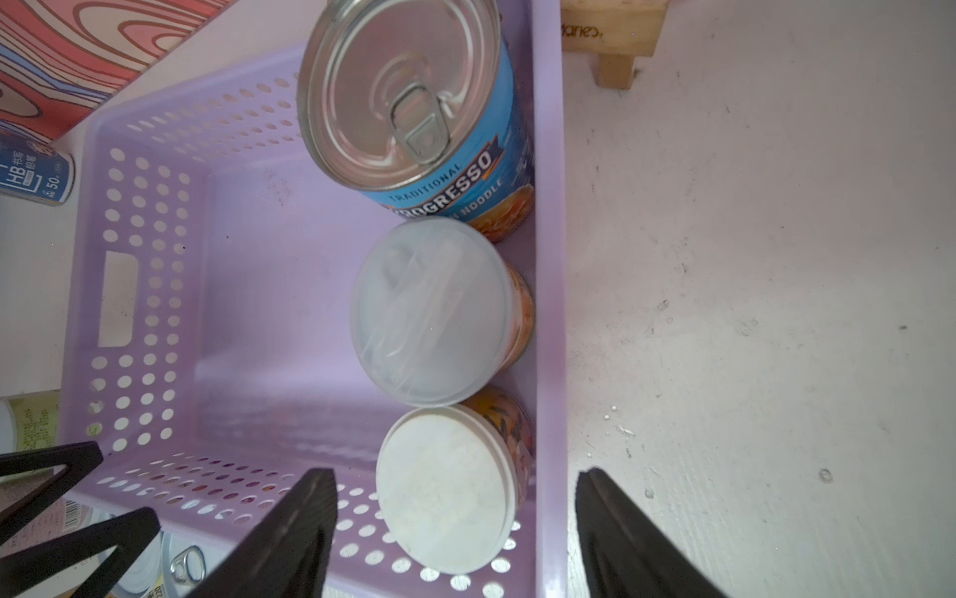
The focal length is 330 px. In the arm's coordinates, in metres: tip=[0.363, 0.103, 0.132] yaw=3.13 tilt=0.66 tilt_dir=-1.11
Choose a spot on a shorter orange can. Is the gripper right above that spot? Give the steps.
Shorter orange can: pixel (444, 486)
Spot straight below the gripper: (505, 436)
Offset right in the image ~ -0.026 m
Offset up in the image ~ -0.020 m
Image right, in the arm's axes = (cos(yaw), sin(yaw)) = (cos(3.13), sin(3.13)) = (-1.000, 0.012)
Image up, in the arm's axes = (-sin(yaw), cos(yaw)) = (-0.012, -1.000)
Move = offset right * image right + offset up * image up = -0.026 * (-1.000, 0.012) + (-0.020) * (-0.012, -1.000) = (0.026, 0.020) m
Target = tip + move = (0.363, 0.103) + (0.026, 0.020) = (0.389, 0.123) m
Distance to move = sqrt(0.026**2 + 0.020**2) = 0.033 m
Lined up (within 0.02 m)? 0.033 >= 0.02, so no
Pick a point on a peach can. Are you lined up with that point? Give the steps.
Peach can: pixel (429, 310)
Spot straight below the gripper: (505, 436)
Offset right in the image ~ -0.029 m
Offset up in the image ~ 0.051 m
Image right, in the arm's axes = (cos(yaw), sin(yaw)) = (cos(3.13), sin(3.13)) = (-1.000, 0.012)
Image up, in the arm's axes = (-sin(yaw), cos(yaw)) = (-0.012, -1.000)
Move = offset right * image right + offset up * image up = -0.029 * (-1.000, 0.012) + 0.051 * (-0.012, -1.000) = (0.028, -0.051) m
Target = tip + move = (0.363, 0.103) + (0.028, -0.051) = (0.391, 0.052) m
Distance to move = sqrt(0.028**2 + (-0.051)**2) = 0.058 m
Lined up (within 0.02 m)? 0.058 >= 0.02, so no
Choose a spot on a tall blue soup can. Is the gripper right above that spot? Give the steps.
Tall blue soup can: pixel (414, 103)
Spot straight below the gripper: (505, 436)
Offset right in the image ~ -0.024 m
Offset up in the image ~ 0.121 m
Image right, in the arm's axes = (cos(yaw), sin(yaw)) = (cos(3.13), sin(3.13)) = (-1.000, 0.012)
Image up, in the arm's axes = (-sin(yaw), cos(yaw)) = (-0.012, -1.000)
Move = offset right * image right + offset up * image up = -0.024 * (-1.000, 0.012) + 0.121 * (-0.012, -1.000) = (0.023, -0.121) m
Target = tip + move = (0.363, 0.103) + (0.023, -0.121) = (0.386, -0.018) m
Distance to move = sqrt(0.023**2 + (-0.121)**2) = 0.123 m
Lined up (within 0.02 m)? 0.123 >= 0.02, so no
